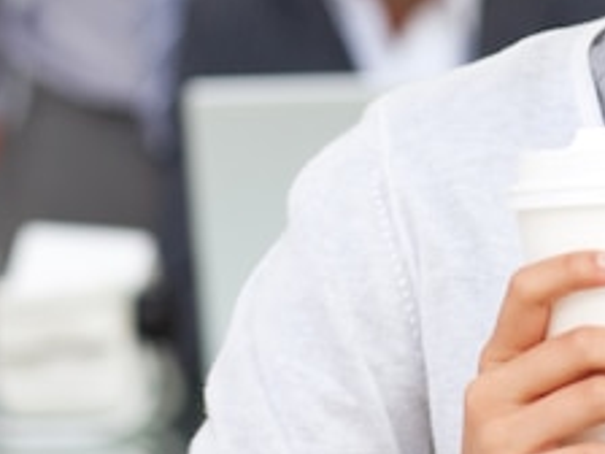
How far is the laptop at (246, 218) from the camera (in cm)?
252.7
